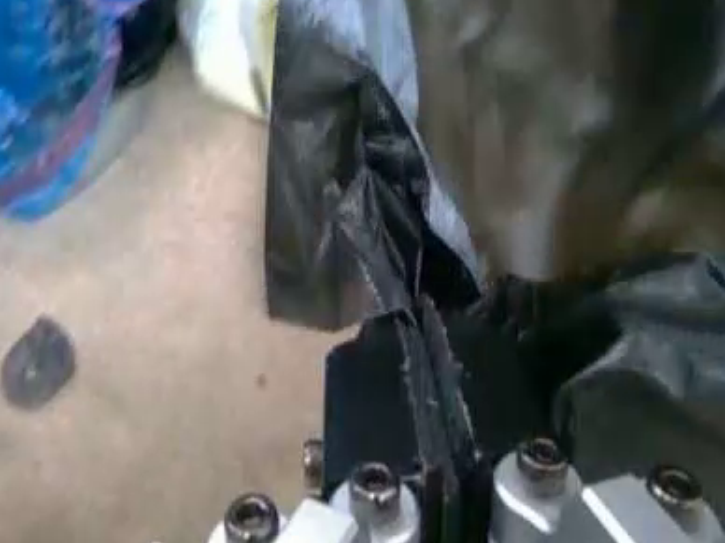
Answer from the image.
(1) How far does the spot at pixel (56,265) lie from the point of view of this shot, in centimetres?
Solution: 57.0 cm
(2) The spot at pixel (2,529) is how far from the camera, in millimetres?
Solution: 463 mm
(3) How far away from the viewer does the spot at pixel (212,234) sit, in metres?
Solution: 0.592 m
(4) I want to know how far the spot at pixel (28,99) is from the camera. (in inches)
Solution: 23.1 in
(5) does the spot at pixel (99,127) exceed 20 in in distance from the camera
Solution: yes
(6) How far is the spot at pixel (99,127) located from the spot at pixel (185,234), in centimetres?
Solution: 15.2 cm
